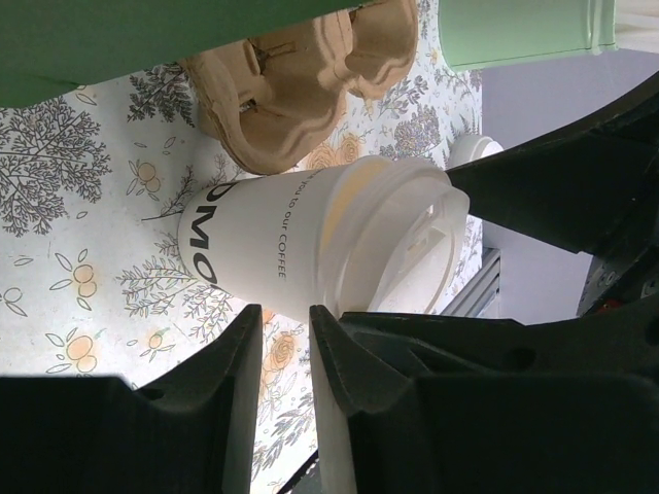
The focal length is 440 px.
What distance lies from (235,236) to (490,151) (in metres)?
0.438

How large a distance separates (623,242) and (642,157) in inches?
1.24

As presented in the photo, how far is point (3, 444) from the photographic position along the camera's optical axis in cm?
2.9

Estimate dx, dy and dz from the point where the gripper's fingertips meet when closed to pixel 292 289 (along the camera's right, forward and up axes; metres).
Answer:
(-0.001, 0.034, 0.003)

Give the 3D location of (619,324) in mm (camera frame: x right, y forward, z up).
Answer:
(58, 93, -16)

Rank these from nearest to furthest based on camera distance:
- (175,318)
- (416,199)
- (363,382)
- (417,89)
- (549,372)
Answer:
(363,382), (549,372), (416,199), (175,318), (417,89)

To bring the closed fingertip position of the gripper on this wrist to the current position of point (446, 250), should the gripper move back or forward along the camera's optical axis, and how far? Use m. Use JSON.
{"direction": "forward", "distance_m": 0.062}

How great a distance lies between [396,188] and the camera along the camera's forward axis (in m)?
0.173

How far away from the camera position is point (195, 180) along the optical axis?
252mm

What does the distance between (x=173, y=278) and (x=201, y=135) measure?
8.4 cm

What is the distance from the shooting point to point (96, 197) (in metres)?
0.206

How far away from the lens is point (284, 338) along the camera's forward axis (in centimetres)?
33.5

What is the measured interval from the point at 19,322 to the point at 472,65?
0.502m

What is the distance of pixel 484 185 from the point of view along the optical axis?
20.6cm

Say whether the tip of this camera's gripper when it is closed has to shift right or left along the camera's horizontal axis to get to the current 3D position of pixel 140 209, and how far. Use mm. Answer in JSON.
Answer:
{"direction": "left", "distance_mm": 85}

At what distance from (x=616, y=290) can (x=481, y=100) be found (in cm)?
51.3

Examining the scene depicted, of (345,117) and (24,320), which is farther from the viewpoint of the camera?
(345,117)

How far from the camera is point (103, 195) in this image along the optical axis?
0.684 feet

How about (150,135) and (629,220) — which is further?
(150,135)

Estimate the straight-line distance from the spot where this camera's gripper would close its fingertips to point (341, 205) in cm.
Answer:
4.8

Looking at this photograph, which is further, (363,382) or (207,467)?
(363,382)

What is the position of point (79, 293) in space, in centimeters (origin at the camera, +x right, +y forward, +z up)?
(-12.1, 20.4, -2.3)

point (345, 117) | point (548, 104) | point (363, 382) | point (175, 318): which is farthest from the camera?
point (548, 104)

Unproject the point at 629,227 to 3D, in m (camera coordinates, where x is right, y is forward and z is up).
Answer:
(0.114, 0.178, 0.007)

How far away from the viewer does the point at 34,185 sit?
0.182 metres

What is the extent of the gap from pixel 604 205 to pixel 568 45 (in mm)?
333

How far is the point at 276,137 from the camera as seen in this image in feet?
0.788
